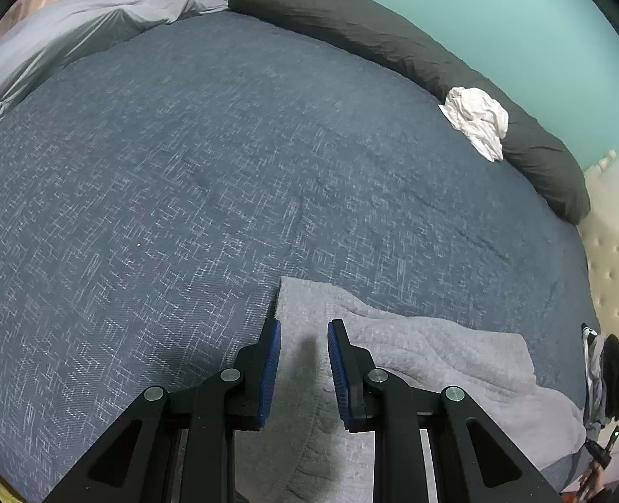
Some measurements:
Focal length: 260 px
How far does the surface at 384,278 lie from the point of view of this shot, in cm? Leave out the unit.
26.1
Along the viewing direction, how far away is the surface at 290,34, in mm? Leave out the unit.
554
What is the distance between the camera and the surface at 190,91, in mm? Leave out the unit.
295
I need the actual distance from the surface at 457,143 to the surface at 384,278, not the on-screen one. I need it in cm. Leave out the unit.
54.3
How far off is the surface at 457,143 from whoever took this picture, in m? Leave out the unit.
0.564
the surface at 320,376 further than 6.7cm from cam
yes
